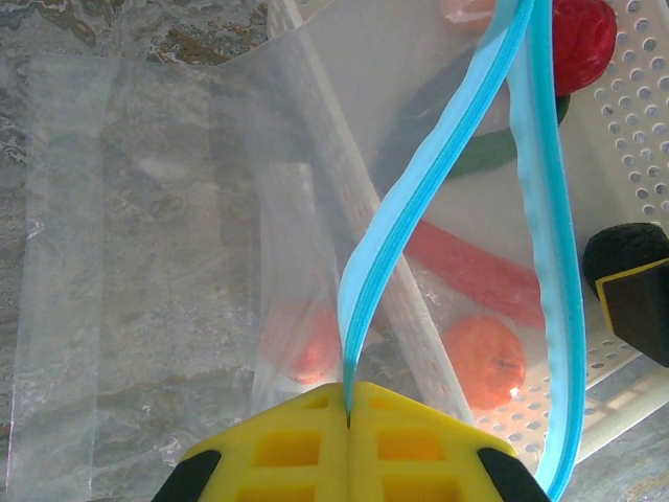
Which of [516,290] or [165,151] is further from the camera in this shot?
[516,290]

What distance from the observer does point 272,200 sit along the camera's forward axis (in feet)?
0.924

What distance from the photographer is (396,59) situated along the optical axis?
0.309 m

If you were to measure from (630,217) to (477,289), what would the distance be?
0.163 meters

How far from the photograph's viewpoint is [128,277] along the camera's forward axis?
0.838ft

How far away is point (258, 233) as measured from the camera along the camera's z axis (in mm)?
277

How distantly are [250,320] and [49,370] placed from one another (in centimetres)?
12.0

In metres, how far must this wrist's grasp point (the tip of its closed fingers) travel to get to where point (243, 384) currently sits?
0.191

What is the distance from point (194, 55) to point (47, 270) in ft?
0.550

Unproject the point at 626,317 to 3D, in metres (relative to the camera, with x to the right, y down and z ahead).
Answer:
(0.174, 0.040, 0.245)

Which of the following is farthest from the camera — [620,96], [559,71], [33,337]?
[620,96]

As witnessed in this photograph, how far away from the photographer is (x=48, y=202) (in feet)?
0.815

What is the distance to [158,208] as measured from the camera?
263 millimetres

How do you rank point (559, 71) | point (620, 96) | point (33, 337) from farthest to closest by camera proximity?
point (620, 96) > point (559, 71) > point (33, 337)

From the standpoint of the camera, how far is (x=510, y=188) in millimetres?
325

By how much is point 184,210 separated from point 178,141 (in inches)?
1.83

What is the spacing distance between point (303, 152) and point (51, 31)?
17.5cm

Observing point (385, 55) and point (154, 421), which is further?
point (385, 55)

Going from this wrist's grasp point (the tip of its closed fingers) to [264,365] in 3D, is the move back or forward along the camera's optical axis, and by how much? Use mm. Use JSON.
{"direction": "forward", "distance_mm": 177}

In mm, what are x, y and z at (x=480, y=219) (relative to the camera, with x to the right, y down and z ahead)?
(108, -25, 315)

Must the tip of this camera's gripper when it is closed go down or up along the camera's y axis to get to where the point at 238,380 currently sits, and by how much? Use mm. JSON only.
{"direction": "down", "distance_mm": 48}

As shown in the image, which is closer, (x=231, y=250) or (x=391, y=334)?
(x=231, y=250)

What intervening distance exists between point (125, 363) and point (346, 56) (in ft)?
0.840

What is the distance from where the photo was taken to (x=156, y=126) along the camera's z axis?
0.879ft

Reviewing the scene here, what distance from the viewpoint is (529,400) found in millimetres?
283

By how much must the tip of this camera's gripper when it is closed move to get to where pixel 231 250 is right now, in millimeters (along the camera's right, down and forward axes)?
(-73, -36, 179)

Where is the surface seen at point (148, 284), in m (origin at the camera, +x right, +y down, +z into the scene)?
(-0.120, 0.021, 0.258)
